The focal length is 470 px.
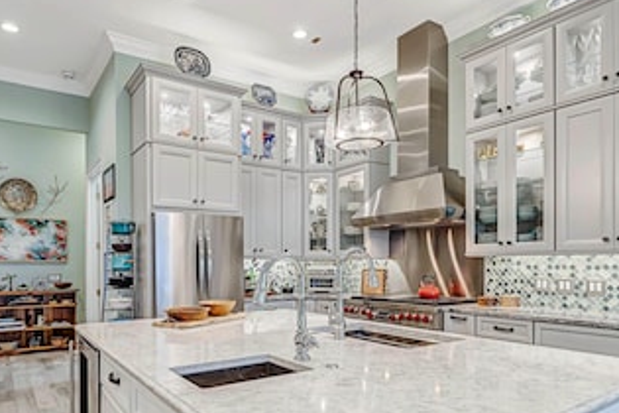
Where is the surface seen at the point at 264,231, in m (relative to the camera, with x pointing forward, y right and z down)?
(5.23, -0.51, 0.32)

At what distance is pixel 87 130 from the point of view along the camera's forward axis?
18.8 feet

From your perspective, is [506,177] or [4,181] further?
[4,181]

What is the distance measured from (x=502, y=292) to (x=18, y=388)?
184 inches

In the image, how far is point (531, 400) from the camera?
109 cm

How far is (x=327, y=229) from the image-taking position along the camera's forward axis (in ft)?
18.0

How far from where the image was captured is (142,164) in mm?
4403

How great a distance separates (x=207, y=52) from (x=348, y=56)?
58.9 inches

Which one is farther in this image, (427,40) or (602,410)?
(427,40)

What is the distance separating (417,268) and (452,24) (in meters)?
2.28

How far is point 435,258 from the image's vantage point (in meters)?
4.41

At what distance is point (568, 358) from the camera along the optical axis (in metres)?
1.56

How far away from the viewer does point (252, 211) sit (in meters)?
5.19

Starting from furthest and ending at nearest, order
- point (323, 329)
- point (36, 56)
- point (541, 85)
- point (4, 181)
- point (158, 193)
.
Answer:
1. point (4, 181)
2. point (36, 56)
3. point (158, 193)
4. point (541, 85)
5. point (323, 329)

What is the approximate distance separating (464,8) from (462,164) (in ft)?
4.36

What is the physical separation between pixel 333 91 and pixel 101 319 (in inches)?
148

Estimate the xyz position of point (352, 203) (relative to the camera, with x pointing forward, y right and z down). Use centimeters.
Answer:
(537, 49, 1)

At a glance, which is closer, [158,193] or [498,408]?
[498,408]

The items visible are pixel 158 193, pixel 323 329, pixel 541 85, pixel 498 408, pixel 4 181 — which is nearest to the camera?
pixel 498 408

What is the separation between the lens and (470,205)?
3880mm

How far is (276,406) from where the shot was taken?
3.44 feet

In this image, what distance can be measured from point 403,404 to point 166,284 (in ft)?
11.1

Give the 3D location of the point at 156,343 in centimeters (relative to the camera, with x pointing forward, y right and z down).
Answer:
(190, -65, 59)
